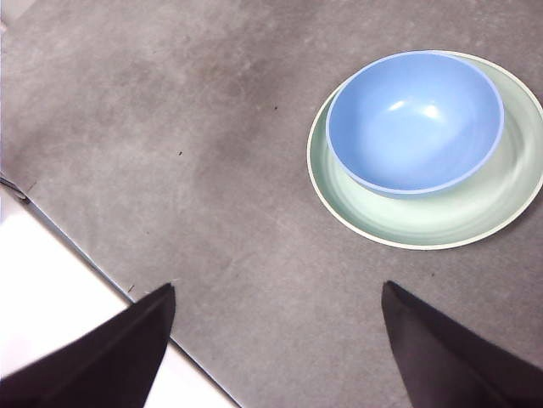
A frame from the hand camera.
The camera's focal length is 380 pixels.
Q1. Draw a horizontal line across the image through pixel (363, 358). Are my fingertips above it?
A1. yes

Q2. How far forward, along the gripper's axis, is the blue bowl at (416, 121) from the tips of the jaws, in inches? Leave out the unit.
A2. 10.9

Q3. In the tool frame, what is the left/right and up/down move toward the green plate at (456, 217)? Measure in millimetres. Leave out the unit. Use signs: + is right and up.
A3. [150, -57]

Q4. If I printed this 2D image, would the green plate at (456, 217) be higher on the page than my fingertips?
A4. yes

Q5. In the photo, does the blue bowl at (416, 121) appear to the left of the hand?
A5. no

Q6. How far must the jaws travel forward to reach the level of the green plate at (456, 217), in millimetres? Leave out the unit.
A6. 194

